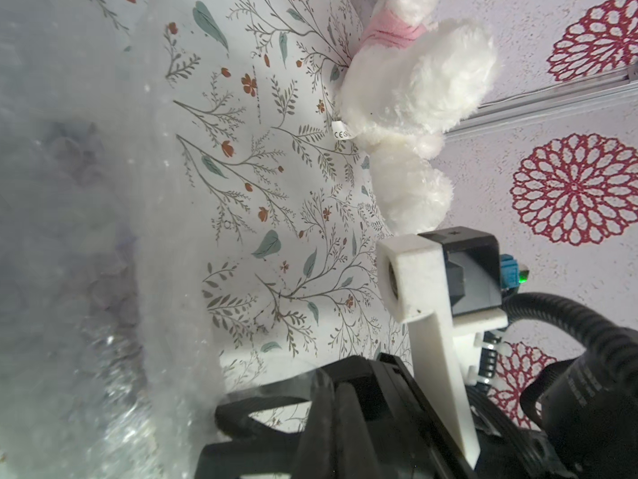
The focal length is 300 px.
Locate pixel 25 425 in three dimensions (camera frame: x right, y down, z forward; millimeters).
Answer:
(-112, 66, 124)

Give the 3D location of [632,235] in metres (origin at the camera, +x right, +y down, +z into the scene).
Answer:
(0.534, -0.006, 0.476)

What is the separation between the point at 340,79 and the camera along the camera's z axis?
1.194 feet

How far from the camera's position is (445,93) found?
0.673 ft

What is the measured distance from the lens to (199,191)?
19.9 centimetres

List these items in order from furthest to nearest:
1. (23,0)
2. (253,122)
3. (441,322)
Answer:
(253,122) → (23,0) → (441,322)

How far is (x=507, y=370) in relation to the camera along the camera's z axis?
0.55m

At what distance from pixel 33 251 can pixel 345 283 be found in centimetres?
26.2

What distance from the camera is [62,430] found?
0.13 meters

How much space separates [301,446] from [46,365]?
0.371ft

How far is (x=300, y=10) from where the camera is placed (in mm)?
309

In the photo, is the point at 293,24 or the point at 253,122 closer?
the point at 253,122

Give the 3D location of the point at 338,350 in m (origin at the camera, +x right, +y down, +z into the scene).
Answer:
(0.022, 0.110, 0.323)

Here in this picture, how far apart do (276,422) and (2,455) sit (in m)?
0.16

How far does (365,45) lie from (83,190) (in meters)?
0.31

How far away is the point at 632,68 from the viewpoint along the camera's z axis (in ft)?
1.58

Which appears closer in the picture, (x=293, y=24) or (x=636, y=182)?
(x=293, y=24)

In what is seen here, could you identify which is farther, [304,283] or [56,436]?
[304,283]

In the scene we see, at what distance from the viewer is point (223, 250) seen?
212mm

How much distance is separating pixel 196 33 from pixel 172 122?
0.07m

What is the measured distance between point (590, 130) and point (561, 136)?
0.147 ft

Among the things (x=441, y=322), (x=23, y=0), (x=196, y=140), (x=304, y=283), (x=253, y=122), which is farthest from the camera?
(x=304, y=283)

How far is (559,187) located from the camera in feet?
1.80
